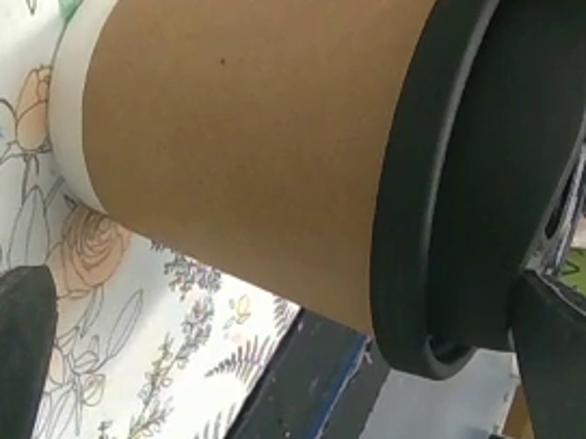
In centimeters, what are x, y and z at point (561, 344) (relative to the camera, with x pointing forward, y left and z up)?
(12.4, -3.9, -1.8)

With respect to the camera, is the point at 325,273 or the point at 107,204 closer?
the point at 325,273

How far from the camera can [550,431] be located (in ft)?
0.425

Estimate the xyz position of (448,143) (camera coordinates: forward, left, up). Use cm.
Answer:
(13.9, -2.6, 1.2)

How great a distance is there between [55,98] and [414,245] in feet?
0.299

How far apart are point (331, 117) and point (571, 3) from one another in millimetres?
48

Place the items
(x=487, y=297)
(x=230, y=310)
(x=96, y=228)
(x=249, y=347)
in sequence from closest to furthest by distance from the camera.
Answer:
1. (x=487, y=297)
2. (x=96, y=228)
3. (x=230, y=310)
4. (x=249, y=347)

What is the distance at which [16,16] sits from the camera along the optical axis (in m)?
0.170

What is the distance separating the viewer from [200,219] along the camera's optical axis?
0.171 meters

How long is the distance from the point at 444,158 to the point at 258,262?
0.047m

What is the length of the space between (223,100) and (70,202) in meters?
0.059

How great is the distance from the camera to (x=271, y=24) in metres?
0.158

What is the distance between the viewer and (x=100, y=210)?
0.659 ft

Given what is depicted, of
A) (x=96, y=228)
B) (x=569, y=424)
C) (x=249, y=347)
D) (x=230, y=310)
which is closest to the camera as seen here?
(x=569, y=424)

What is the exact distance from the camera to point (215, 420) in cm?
29.0

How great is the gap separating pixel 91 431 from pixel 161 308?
0.039 m

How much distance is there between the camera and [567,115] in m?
0.139

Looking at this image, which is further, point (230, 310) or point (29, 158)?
point (230, 310)

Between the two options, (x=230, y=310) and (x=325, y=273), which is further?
(x=230, y=310)

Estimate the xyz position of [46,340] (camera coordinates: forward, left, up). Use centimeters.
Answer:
(14.7, 4.2, -2.1)

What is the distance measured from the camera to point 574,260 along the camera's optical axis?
2.836ft

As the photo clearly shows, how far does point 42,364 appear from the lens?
146 millimetres
